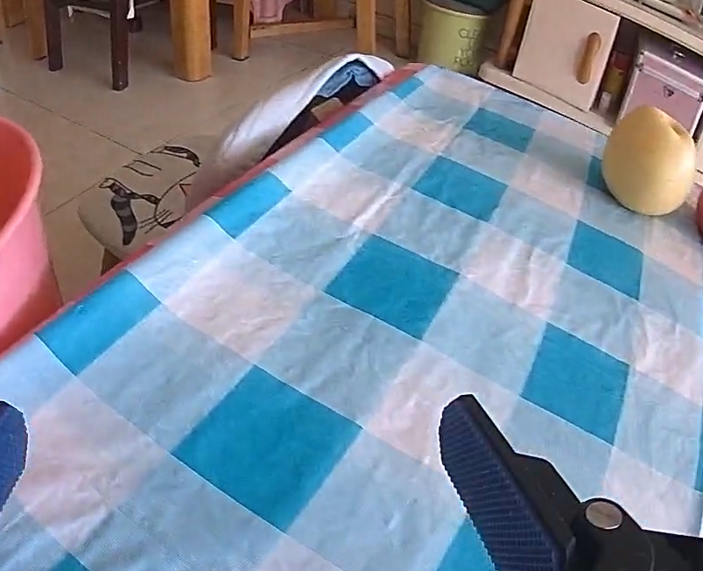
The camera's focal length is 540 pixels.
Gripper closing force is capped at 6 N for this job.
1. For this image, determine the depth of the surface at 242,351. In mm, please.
Approx. 236 millimetres
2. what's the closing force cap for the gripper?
6 N
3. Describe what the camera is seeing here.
A gripper is over a table with a checked cloth and some fruit on it, with a printed stool, a bucket-like container and wooden furniture around it.
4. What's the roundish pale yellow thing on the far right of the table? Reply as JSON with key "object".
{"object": "fruit, looks like a pear"}
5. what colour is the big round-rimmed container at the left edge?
Pink
